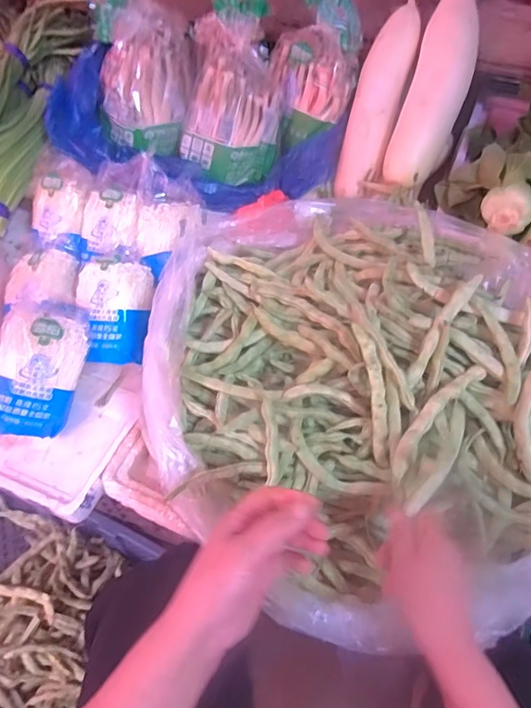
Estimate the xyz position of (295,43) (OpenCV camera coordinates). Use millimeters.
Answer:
(45, -473, 749)

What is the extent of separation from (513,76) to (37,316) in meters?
0.780

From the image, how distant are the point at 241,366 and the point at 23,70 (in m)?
0.665

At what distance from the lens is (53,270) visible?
2.310 feet

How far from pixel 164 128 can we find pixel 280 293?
0.391 metres

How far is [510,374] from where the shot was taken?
52.4 cm

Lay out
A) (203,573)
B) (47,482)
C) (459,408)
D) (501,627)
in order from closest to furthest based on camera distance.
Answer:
(203,573)
(501,627)
(459,408)
(47,482)

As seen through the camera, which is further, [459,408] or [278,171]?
[278,171]

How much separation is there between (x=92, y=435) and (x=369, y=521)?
0.369m

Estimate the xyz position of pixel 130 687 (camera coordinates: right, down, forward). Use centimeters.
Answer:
(-9.2, 22.6, 34.3)

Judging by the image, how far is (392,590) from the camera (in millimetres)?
442

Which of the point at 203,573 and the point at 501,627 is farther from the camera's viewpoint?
the point at 501,627

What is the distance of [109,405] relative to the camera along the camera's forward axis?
68.7cm

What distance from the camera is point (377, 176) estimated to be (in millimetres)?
737

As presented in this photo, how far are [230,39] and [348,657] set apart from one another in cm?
97.8

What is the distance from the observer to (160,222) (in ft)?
2.288

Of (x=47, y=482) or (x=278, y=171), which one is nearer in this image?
(x=47, y=482)

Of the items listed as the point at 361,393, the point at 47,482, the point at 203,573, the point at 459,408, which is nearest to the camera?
the point at 203,573

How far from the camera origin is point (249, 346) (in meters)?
0.627

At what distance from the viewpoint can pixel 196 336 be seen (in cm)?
66.1

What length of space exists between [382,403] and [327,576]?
0.190 meters

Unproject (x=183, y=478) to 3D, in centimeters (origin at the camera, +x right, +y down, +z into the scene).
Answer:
(-8.7, 13.2, 53.2)

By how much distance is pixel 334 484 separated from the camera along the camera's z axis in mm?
562
